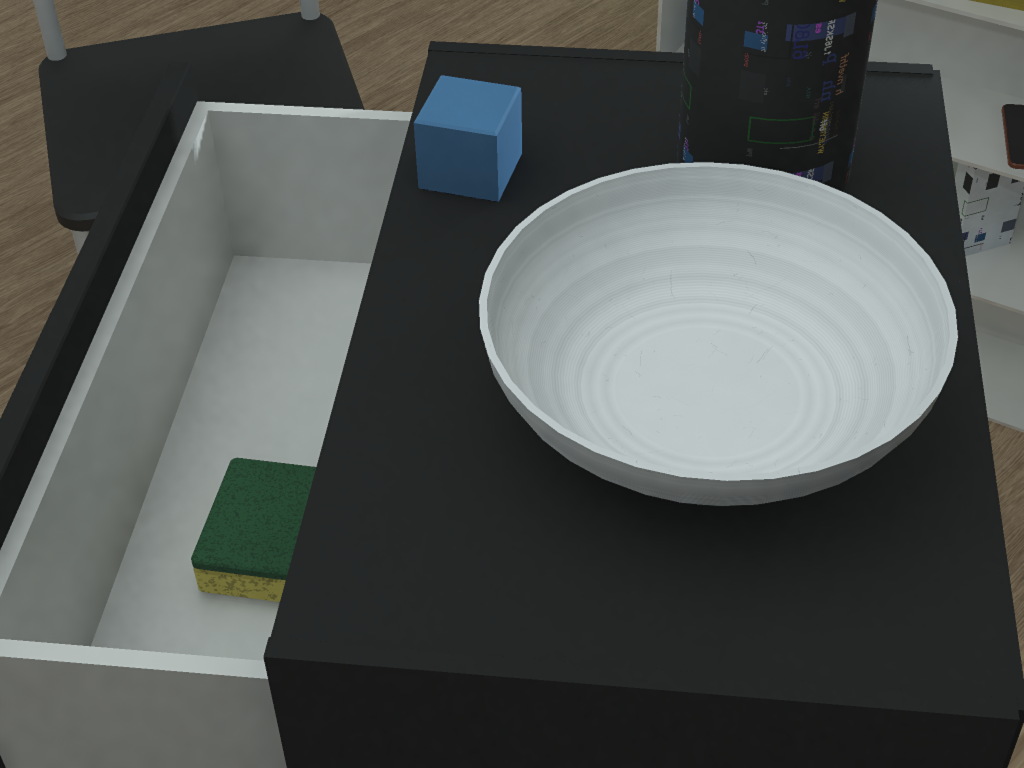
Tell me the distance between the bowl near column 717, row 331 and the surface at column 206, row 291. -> 334 millimeters
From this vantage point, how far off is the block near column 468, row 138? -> 731 millimeters
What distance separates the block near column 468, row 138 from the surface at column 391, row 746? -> 281 millimeters
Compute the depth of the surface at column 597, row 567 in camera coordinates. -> 596 millimeters
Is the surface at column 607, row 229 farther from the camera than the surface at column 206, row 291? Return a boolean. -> false
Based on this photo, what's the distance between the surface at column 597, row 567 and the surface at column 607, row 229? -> 165 millimeters
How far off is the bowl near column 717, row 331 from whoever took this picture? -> 681 millimeters
